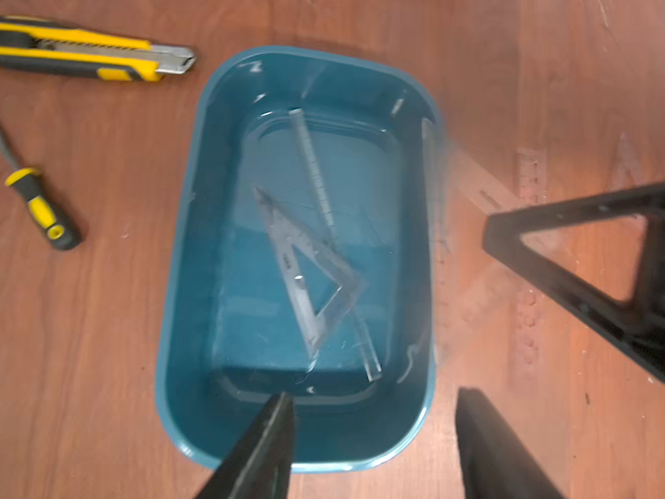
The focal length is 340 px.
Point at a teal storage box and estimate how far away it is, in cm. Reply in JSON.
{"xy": [184, 265], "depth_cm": 20.8}
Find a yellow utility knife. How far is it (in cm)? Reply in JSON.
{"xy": [57, 50], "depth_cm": 25.3}
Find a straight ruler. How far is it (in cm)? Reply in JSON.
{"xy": [315, 169], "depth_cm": 28.7}
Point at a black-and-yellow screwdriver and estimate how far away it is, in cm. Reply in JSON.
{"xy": [38, 206], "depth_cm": 23.6}
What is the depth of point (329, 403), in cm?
26.3
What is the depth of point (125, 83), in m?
0.27
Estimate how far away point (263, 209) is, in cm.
27.5
